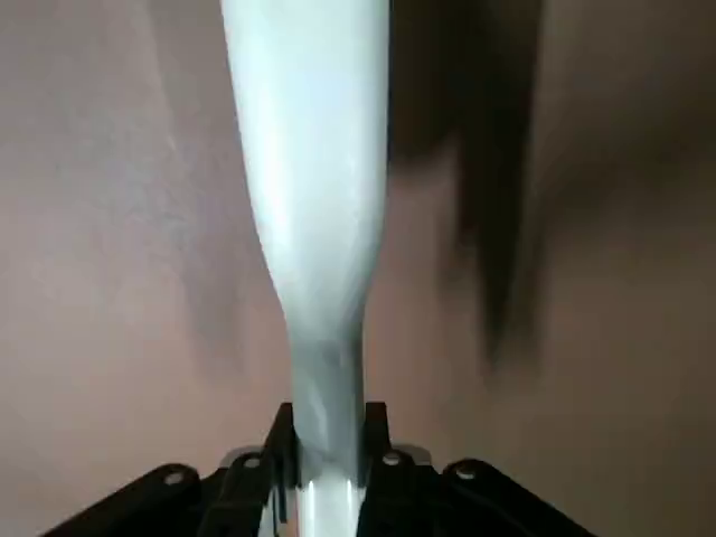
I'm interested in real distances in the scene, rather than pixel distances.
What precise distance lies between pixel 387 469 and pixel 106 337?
220mm

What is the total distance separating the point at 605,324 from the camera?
0.746 ft

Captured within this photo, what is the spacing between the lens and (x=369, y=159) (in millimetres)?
103

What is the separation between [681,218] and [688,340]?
0.072m

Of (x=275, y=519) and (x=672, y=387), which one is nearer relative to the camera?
(x=275, y=519)

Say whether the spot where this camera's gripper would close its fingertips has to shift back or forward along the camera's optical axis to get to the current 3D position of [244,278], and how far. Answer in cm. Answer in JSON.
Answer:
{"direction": "forward", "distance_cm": 7.4}

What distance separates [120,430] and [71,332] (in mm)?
80

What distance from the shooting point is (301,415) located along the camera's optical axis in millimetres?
123

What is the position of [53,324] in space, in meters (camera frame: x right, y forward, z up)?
(-0.183, 0.256, -0.033)

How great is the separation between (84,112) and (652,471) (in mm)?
378

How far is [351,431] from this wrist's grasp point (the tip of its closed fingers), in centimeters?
3.3

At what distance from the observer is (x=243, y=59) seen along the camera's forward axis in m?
0.096

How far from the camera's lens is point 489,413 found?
0.260 m

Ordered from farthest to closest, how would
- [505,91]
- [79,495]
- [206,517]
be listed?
[79,495] → [505,91] → [206,517]

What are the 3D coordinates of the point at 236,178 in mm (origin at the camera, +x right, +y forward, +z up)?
(-58, 206, 44)

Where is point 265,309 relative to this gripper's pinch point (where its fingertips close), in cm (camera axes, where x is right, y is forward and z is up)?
(-4.3, 8.2, 3.3)

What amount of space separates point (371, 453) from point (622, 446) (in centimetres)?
22.6

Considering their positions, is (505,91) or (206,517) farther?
(505,91)

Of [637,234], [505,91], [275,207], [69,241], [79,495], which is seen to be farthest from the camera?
[79,495]

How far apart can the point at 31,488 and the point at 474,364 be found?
1.133 feet

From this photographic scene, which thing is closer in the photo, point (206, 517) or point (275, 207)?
point (206, 517)

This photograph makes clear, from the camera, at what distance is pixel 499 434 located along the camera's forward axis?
0.267 metres

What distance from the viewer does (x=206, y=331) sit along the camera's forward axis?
24.9cm

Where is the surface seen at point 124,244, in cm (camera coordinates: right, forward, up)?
(-12.4, 22.8, 1.4)

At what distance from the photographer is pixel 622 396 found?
247 millimetres

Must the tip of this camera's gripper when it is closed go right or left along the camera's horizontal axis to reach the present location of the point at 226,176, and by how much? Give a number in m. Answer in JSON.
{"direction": "left", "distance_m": 0.055}

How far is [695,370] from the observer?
236 mm
